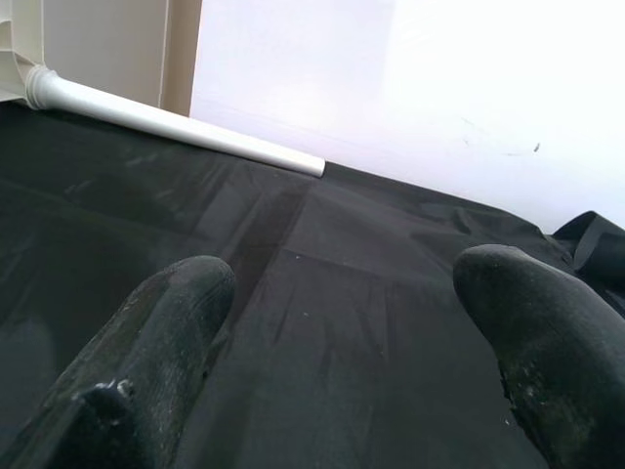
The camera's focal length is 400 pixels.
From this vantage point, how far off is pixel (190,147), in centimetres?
46.7 cm
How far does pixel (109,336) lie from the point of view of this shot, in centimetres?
6.2 cm
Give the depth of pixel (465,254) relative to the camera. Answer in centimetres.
9.6 cm
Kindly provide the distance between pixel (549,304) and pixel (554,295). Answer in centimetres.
0.2 cm
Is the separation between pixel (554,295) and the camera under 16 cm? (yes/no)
yes
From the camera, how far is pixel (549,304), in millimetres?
70 mm
